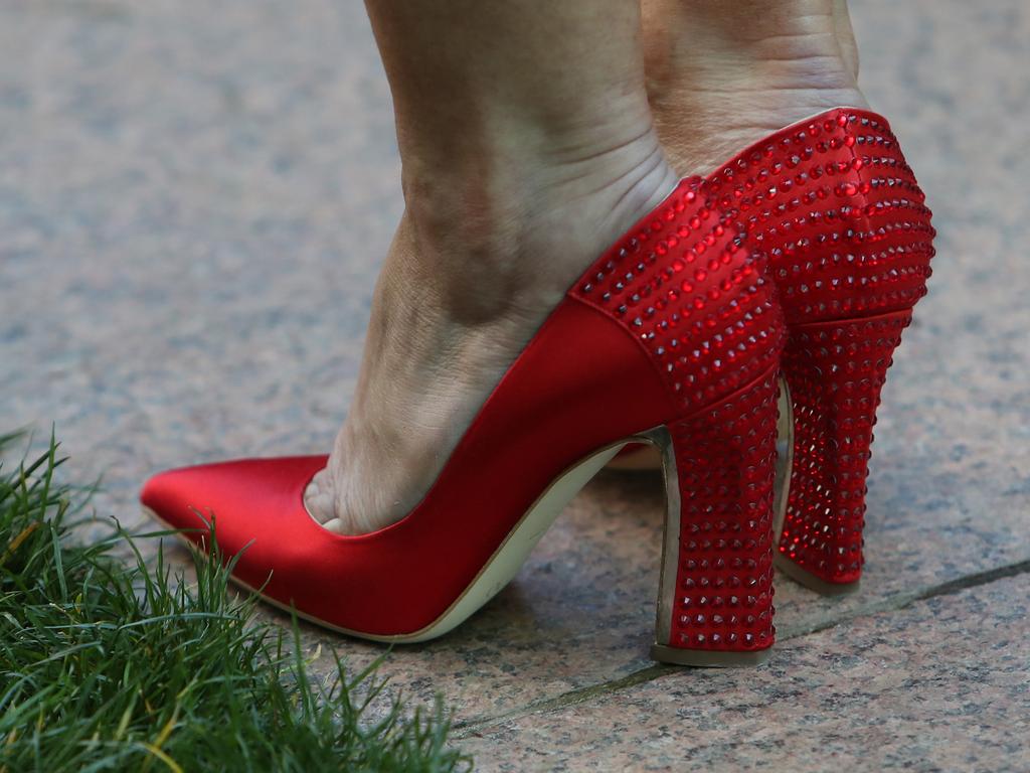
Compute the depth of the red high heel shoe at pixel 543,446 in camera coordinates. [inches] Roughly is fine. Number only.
27
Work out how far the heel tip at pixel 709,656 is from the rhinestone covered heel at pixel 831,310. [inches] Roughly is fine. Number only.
5
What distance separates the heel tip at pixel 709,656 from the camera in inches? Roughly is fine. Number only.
28
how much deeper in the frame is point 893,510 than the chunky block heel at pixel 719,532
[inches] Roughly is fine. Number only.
5
